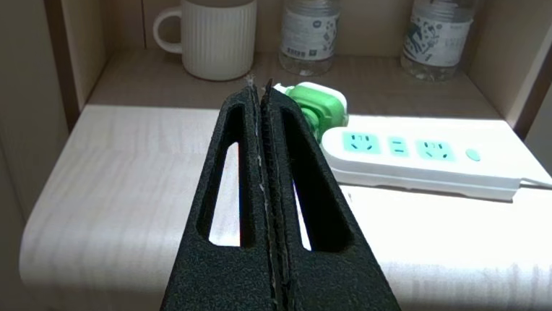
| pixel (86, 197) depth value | 385 millimetres |
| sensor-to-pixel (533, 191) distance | 448 millimetres |
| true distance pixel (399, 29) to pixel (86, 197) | 444 millimetres |
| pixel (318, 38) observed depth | 547 millimetres |
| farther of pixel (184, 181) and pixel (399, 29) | pixel (399, 29) |
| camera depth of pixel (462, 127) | 525 millimetres |
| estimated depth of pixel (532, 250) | 393 millimetres |
